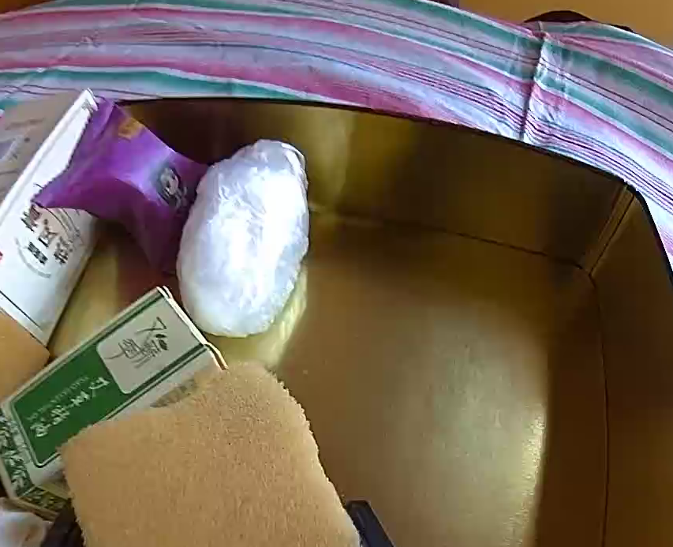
- Give me the depth of point (297, 470).
- About 9.8 centimetres.
- Give me the depth of point (229, 382).
- About 11.1 centimetres.
- Depth to point (221, 170), please.
- About 15.8 centimetres.
- What's the range from the camera to point (544, 204)?
- About 17.8 centimetres.
